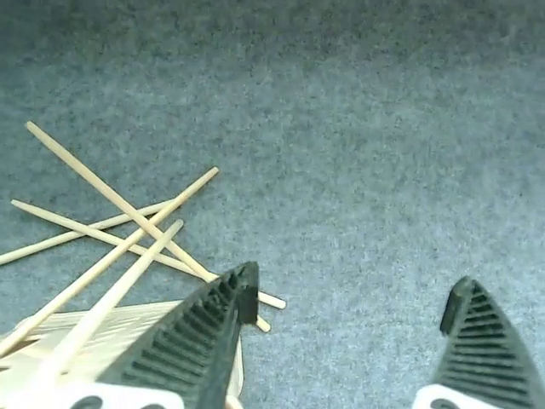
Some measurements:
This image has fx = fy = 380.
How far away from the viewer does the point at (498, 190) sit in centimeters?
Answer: 30.5 centimeters
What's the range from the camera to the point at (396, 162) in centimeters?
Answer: 29.8 centimeters
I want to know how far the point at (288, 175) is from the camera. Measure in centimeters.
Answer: 28.5 centimeters
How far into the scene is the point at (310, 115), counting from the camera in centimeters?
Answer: 29.4 centimeters
